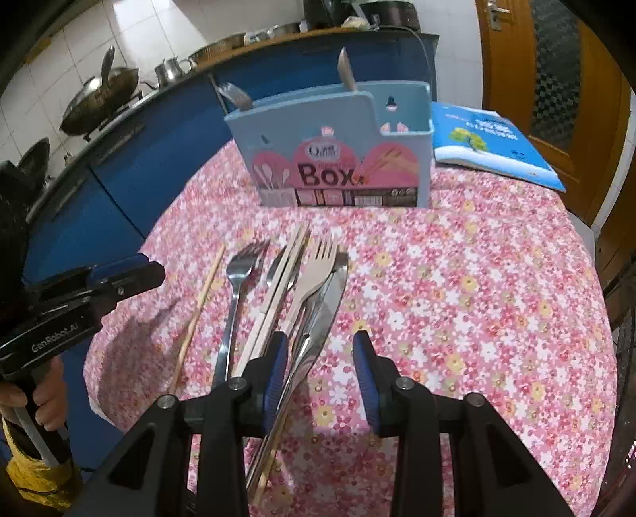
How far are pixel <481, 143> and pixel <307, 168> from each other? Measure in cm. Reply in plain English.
Approximately 25.8 cm.
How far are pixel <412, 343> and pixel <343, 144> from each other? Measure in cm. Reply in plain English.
Approximately 16.0 cm.
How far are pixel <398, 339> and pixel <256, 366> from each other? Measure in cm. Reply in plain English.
Approximately 9.5 cm.
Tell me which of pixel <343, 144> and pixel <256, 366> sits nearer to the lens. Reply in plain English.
Pixel <256, 366> is in front.
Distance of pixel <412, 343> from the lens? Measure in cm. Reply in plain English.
The camera is 14.4 cm from pixel <412, 343>.
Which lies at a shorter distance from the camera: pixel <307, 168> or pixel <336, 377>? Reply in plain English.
It looks like pixel <336, 377> is nearer.
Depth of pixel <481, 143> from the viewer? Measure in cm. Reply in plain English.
24.8 cm.
